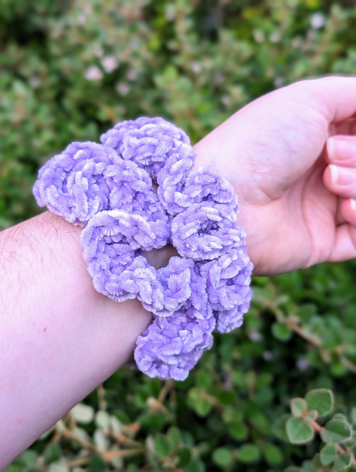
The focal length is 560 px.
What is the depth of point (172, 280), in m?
0.363
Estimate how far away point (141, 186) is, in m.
0.371
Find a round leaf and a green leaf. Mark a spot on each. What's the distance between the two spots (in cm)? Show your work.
Round leaf: pixel (320, 400), depth ≈ 35.6 cm
Green leaf: pixel (336, 431), depth ≈ 34.1 cm
Gap across the image ≈ 1.5 cm
Depth gap = 35.6 - 34.1 = 1.5 cm
Distance = sqrt(gap across the image^2 + depth gap^2) = sqrt(1.5^2 + 1.5^2) = 2.1 cm
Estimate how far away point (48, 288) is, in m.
0.362
